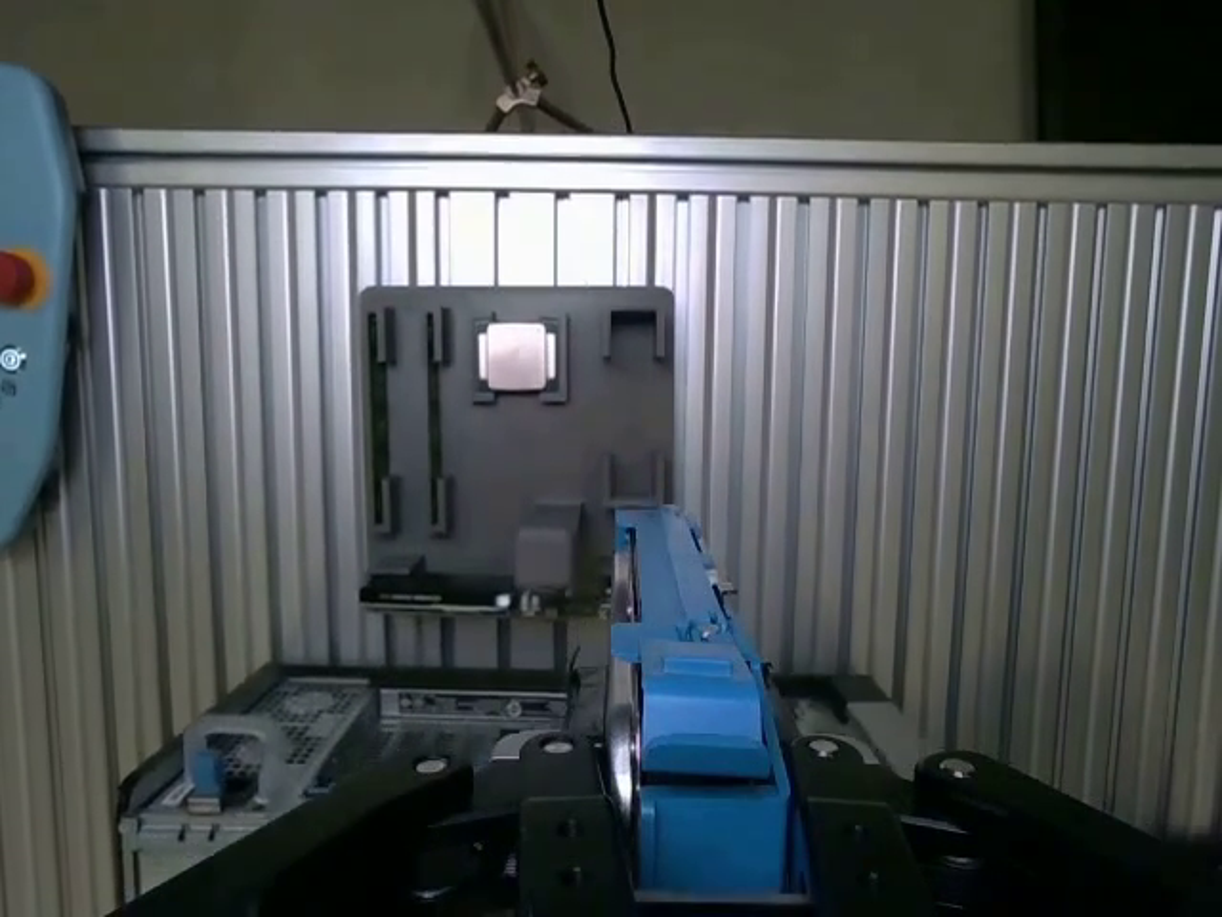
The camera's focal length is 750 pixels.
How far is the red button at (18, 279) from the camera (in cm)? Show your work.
Real size ≈ 2.9 cm
Endpoints: (18, 255), (18, 304)
Size in pixels = 304 - 255 = 49 px
Depth = focal length · real size / size in pixels = 750 · 2.9 / 49 = 44.4 cm
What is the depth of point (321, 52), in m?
1.232
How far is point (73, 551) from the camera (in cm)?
51.2
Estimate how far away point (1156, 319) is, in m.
0.506
